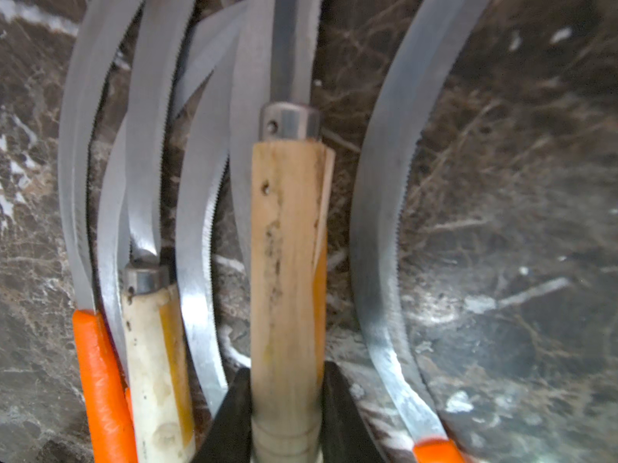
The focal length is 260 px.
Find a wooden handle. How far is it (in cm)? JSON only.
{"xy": [153, 323], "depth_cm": 9.9}
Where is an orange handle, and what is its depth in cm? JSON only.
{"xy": [109, 420], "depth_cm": 13.8}
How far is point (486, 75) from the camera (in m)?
0.068
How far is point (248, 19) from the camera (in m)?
0.076
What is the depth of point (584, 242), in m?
0.073
